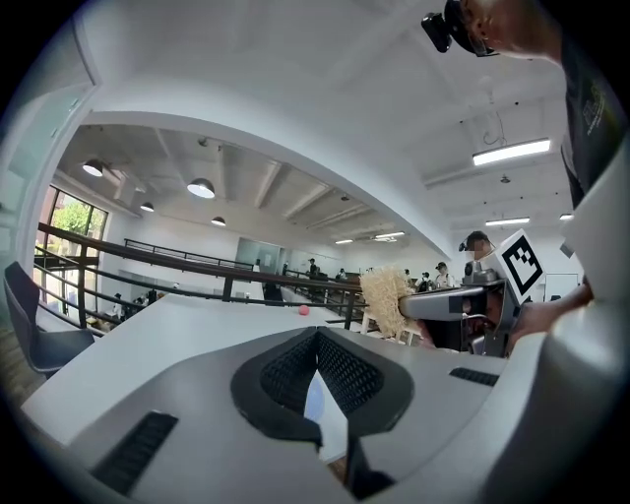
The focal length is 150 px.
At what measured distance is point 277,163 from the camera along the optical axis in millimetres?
3472

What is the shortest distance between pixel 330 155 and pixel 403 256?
5.386 m

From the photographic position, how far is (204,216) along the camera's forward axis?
5.263 metres

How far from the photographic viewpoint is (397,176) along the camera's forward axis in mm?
2310

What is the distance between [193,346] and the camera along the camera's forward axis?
0.368m

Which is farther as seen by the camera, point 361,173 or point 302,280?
point 361,173

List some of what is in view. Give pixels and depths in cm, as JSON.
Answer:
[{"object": "sponge", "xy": [385, 301], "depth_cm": 17.0}]

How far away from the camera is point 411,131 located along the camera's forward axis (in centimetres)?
185.8

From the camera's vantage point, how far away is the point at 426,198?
2978mm

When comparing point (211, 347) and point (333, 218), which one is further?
point (333, 218)

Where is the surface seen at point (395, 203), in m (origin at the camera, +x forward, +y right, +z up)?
(2.118, 1.279, 0.809)

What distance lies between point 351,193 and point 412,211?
1.519m

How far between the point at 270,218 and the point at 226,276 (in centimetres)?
602.6

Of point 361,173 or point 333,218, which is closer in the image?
point 361,173

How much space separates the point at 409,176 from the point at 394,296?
3.455 metres

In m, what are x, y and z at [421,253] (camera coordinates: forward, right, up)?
(4.998, 4.129, 0.030)

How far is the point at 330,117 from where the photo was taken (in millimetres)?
1598

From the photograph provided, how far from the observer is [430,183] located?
9.018 feet
